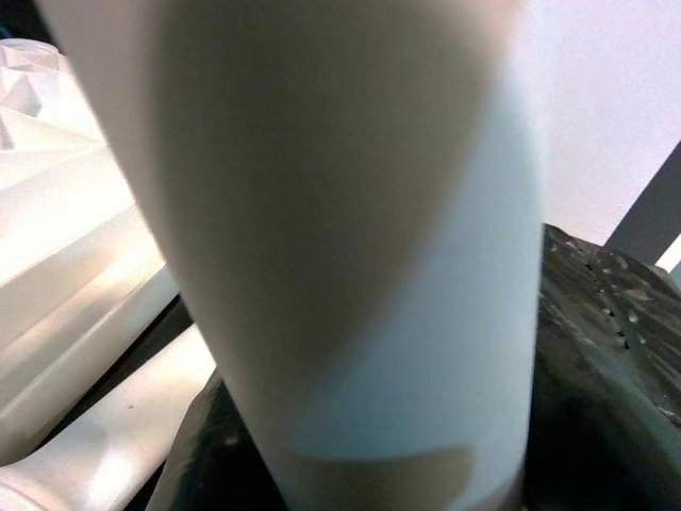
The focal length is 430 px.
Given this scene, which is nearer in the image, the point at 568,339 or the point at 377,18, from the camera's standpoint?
the point at 377,18

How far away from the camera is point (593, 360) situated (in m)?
0.061

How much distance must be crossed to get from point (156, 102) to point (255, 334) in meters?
0.030

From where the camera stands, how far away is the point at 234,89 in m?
0.041

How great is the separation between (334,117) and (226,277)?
0.92 inches

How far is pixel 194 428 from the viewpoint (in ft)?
0.203

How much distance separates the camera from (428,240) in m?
0.050

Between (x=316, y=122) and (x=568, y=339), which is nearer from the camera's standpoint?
(x=316, y=122)

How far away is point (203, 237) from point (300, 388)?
0.92 inches

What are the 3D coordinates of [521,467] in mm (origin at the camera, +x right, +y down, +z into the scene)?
(26, 32, 62)

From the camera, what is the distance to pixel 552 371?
6.0cm

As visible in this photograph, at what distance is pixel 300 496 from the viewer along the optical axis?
62 mm

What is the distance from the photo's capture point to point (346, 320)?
52 millimetres

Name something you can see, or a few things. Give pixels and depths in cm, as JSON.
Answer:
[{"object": "leg", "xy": [351, 245], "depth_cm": 4.8}]

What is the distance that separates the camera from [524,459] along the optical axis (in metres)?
0.062

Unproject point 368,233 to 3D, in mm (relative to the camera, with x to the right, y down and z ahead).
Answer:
(3, -2, 48)
